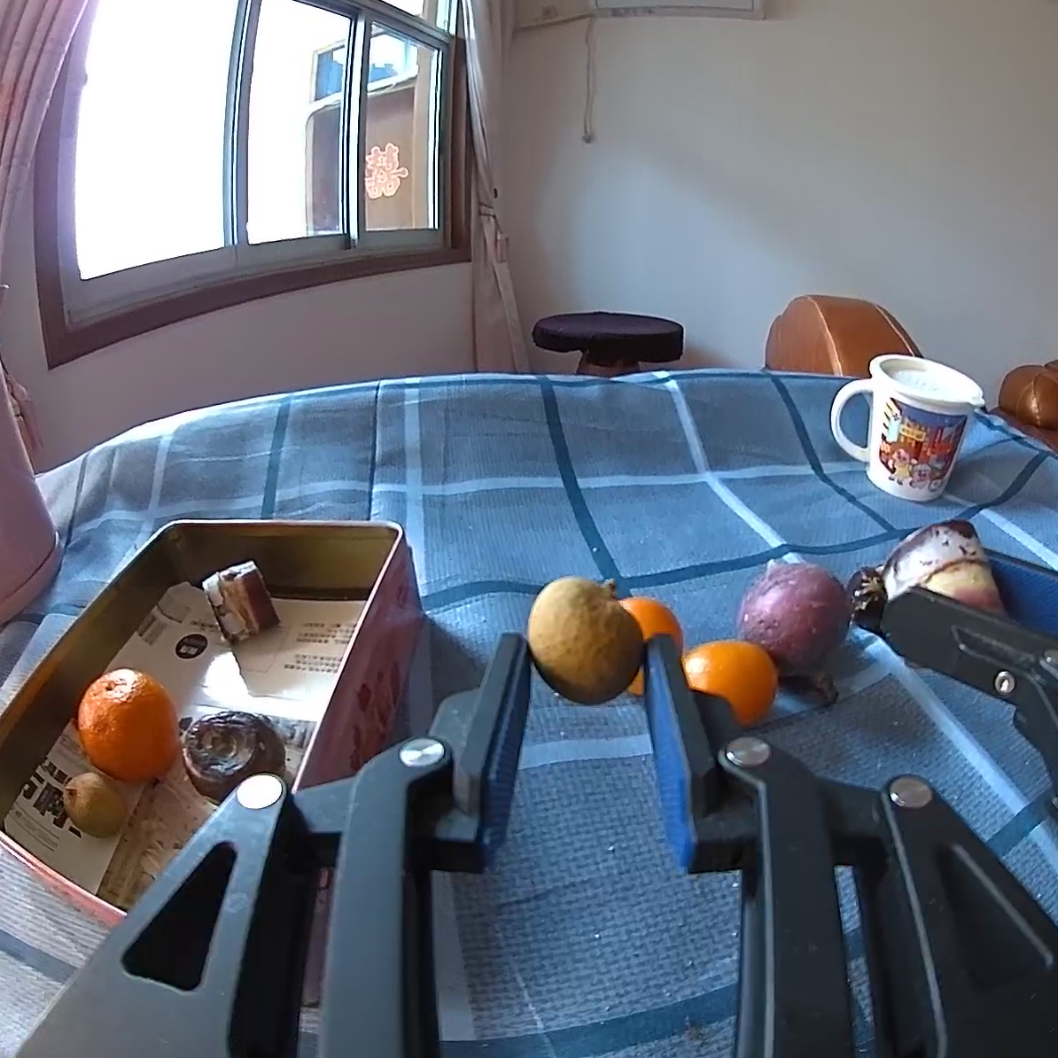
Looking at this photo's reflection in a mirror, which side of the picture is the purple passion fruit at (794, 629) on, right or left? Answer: Left.
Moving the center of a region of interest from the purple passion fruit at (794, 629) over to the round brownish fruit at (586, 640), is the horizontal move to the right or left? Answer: Left.
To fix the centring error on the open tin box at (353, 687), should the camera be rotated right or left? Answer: Left.
